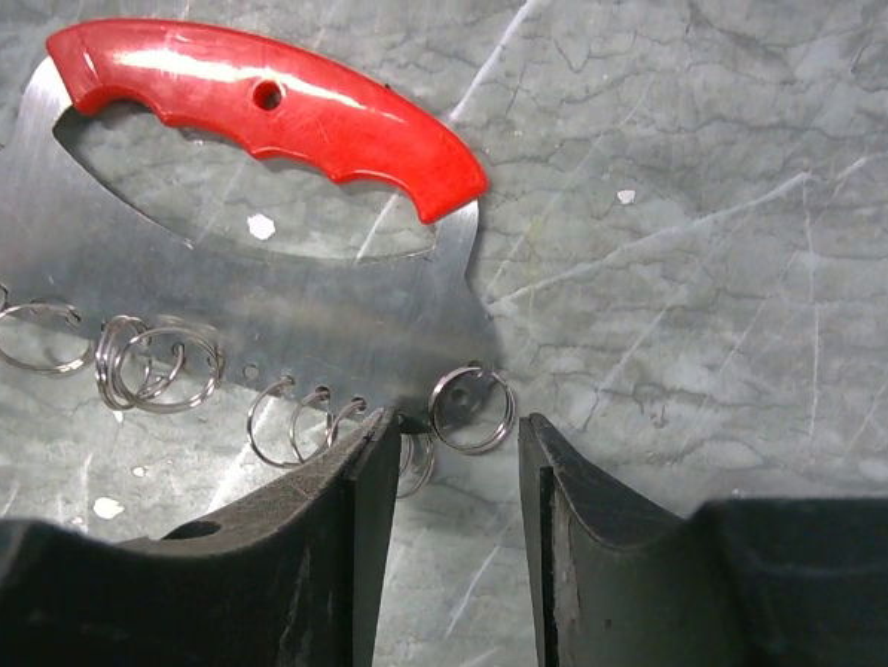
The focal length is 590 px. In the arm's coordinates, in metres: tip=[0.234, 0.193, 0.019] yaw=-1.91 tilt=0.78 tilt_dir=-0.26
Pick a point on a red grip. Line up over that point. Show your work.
Red grip: pixel (262, 104)
Where the gripper would land: (472, 412)
Offset right in the image ~ -0.055 m
Offset up in the image ~ 0.080 m
Image right, in the arm's axes = (cos(yaw), sin(yaw)) = (cos(-1.91), sin(-1.91)) = (-0.333, -0.943)
Image up, in the arm's axes = (-sin(yaw), cos(yaw)) = (0.943, -0.333)
Move = offset right * image right + offset up * image up = -0.055 * (-0.333, -0.943) + 0.080 * (0.943, -0.333) = (0.094, 0.025) m
New position = tip + move = (0.234, 0.193) + (0.094, 0.025) = (0.328, 0.218) m
Length of the move = sqrt(0.094**2 + 0.025**2) = 0.097 m
Lined up before the move (within 0.02 m)? 0.097 >= 0.02, so no
